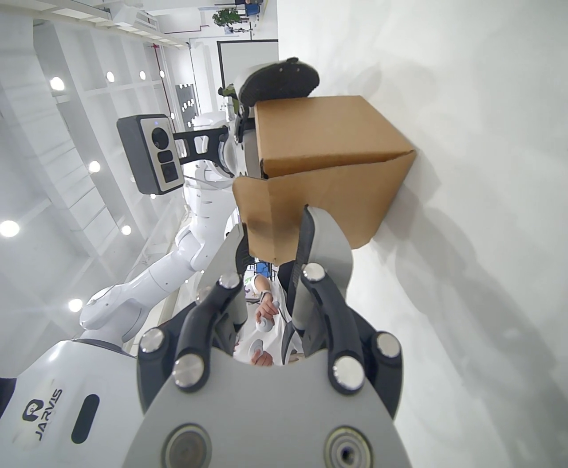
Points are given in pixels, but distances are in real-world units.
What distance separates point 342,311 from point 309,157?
0.242 ft

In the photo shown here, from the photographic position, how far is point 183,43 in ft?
16.484

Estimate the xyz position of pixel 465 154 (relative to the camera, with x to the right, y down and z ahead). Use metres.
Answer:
(0.075, -0.026, 0.082)

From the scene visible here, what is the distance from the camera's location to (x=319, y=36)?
8.67 inches

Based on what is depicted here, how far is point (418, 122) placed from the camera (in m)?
0.106

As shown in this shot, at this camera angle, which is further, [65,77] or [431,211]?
[65,77]

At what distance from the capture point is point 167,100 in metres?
5.725

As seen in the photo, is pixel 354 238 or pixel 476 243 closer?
pixel 476 243

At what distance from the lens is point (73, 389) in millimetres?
292

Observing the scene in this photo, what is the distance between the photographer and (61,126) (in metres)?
3.375

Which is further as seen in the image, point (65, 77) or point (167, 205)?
point (167, 205)

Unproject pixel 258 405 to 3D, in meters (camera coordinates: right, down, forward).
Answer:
(-0.006, 0.046, 0.049)

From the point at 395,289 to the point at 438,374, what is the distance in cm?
5.2

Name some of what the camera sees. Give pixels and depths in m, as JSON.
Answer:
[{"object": "carton", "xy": [319, 129], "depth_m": 0.124}]

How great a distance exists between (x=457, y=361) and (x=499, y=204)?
7.8 centimetres

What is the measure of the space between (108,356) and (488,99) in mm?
593

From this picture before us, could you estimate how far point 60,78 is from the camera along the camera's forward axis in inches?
127.89

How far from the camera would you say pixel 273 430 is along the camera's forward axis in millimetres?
44
